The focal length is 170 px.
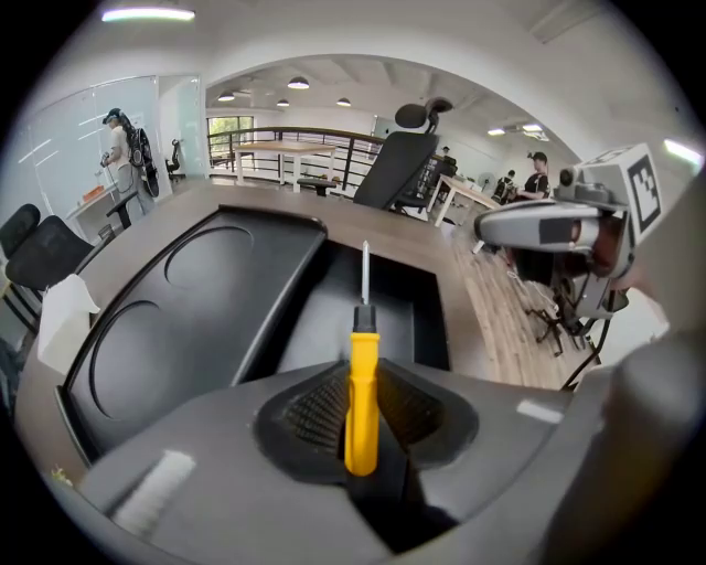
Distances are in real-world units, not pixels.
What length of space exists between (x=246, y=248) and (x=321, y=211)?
0.841 ft

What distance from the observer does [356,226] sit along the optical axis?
0.324 metres

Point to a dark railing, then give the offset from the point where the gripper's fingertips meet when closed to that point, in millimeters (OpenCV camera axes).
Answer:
(350, 162), offset (-106, -1778, 2037)

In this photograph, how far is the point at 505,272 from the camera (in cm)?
199.8

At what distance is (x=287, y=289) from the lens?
0.345 feet

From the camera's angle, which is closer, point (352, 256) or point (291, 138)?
point (352, 256)

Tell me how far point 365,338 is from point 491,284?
224.6 cm

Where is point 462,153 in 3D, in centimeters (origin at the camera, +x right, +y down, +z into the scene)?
(250.3, -298.3, 296.5)

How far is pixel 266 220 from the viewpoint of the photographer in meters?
0.155

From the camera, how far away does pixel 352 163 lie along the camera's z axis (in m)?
2.233

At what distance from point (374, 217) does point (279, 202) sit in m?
0.226

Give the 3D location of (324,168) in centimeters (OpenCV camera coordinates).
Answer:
(-50.3, -175.2, 229.6)

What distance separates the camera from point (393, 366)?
0.099 meters

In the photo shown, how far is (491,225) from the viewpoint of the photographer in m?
0.108

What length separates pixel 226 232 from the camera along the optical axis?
0.133 m

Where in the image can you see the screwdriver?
(361, 387)

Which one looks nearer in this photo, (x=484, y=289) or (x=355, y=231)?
(x=355, y=231)

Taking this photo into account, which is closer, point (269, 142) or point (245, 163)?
point (269, 142)

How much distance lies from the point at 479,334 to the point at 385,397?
0.563 feet
